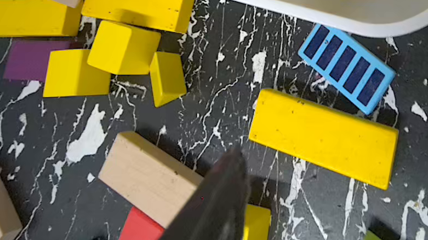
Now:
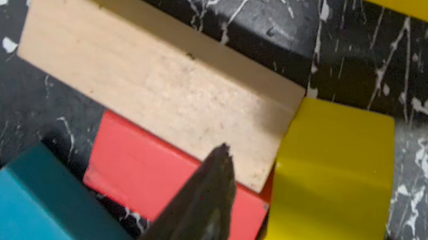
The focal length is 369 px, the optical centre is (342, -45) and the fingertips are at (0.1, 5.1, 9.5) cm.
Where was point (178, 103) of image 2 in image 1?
[167, 200]
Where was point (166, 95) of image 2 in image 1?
[162, 195]
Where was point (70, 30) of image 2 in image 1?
[125, 162]
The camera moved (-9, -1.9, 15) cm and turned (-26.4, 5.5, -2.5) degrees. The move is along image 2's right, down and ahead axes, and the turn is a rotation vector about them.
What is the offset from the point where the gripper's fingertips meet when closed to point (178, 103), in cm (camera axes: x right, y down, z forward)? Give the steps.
In image 1: (167, 200)
Lens distortion: small, but non-square pixels can throw off triangulation
Depth by eye ≈ 11.2 cm
Right of the camera ≈ -5.0 cm
Down from the camera ≈ 4.2 cm
From the fingertips = (right, down, depth) − fingertips = (-5.0, 4.2, 11.2) − (0.1, 5.1, 9.5) = (-5.1, -0.9, 1.7) cm
Between the fingers? no
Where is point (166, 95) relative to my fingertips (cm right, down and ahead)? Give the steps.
In image 1: (162, 195)
Lens distortion: small, but non-square pixels can throw off triangulation
Depth by eye ≈ 11.2 cm
Right of the camera ≈ -5.3 cm
Down from the camera ≈ 4.0 cm
From the fingertips = (right, down, depth) − fingertips = (-5.3, 4.0, 11.2) − (0.1, 5.1, 9.5) = (-5.4, -1.1, 1.7) cm
Between the fingers? no
